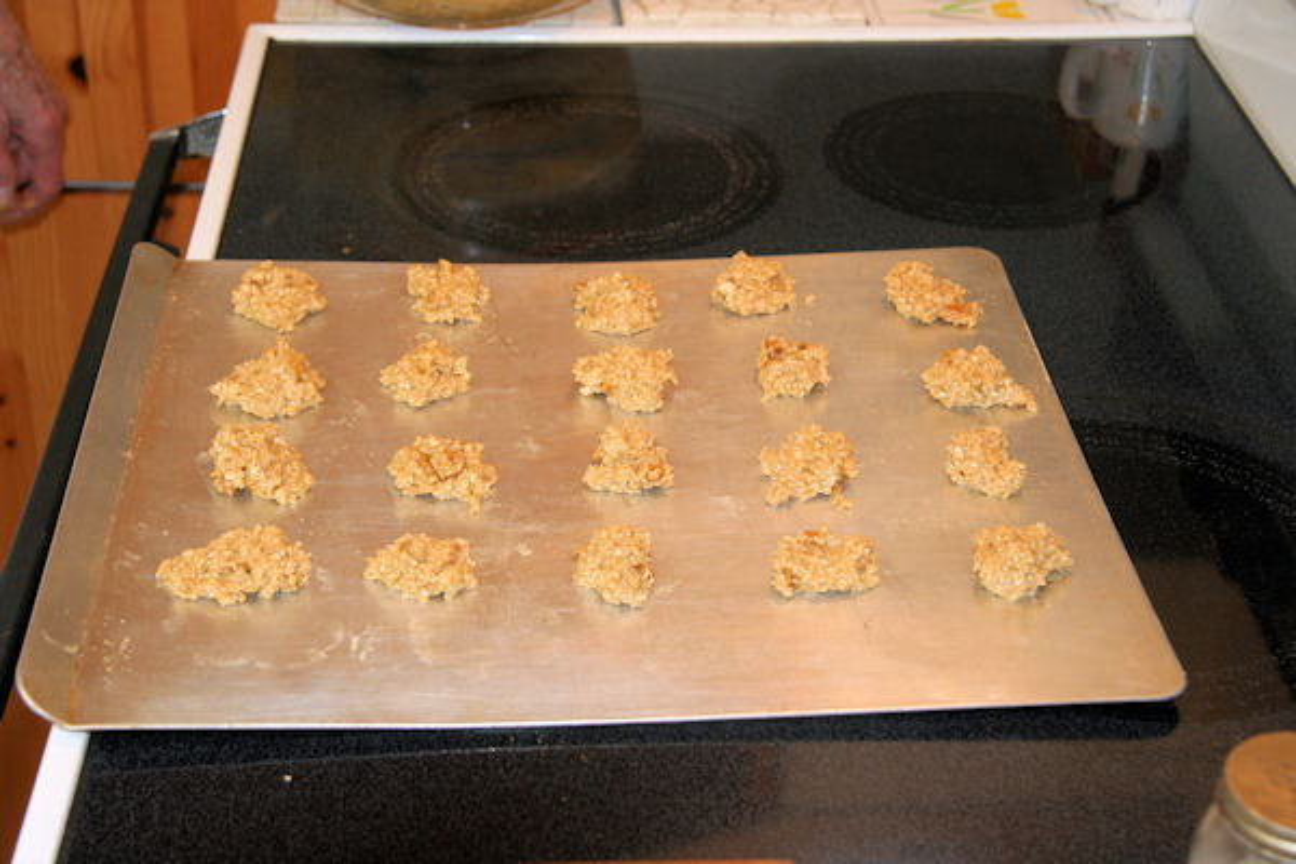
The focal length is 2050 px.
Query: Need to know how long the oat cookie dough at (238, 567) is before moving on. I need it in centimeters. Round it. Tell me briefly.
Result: I'd put the oat cookie dough at (238, 567) at 6 cm.
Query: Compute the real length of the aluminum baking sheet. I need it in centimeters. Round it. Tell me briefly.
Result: About 40 cm.
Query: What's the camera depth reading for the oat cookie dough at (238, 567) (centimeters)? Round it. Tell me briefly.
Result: The depth is 77 cm.
